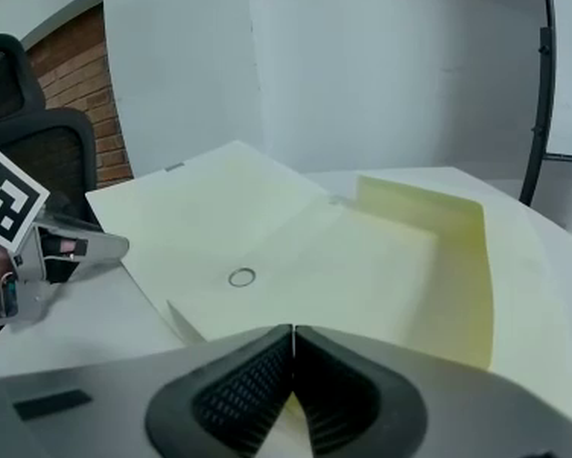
Could you check which is nearer to the camera, pixel (130, 146) or pixel (432, 157)?
pixel (130, 146)
From the camera's point of view, which is nearer: pixel (312, 247) or pixel (504, 184)?
pixel (312, 247)
what depth is pixel (320, 332) at
Answer in mm. Number only.
98
